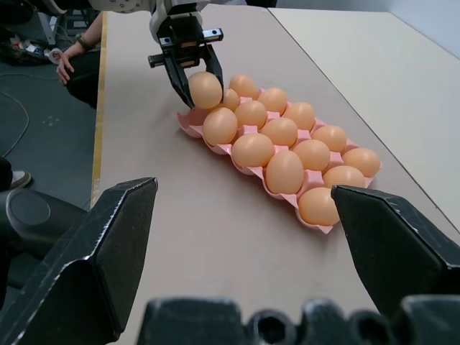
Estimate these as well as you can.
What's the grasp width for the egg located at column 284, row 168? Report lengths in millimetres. Approximately 37 millimetres.
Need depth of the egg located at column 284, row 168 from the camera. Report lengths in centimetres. Approximately 28 centimetres.
